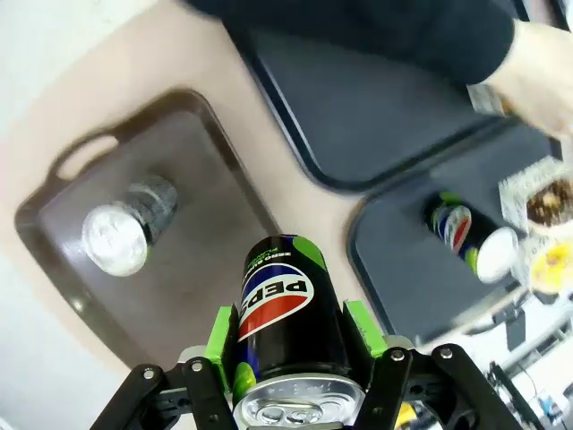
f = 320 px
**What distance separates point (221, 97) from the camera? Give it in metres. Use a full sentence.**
The estimated depth of point (221, 97) from the camera is 0.285 metres.

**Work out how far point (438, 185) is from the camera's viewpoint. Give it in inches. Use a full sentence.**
Looking through the camera, point (438, 185) is about 13.6 inches away.

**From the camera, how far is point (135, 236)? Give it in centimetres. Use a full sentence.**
In this image, the depth of point (135, 236) is roughly 20.8 centimetres.

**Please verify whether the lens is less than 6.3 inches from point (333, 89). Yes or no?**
no

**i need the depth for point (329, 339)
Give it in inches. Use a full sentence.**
The camera sees point (329, 339) at a depth of 4.3 inches.

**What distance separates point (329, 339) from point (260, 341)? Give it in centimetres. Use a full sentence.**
The 3D distance between point (329, 339) and point (260, 341) comes to 2.4 centimetres.

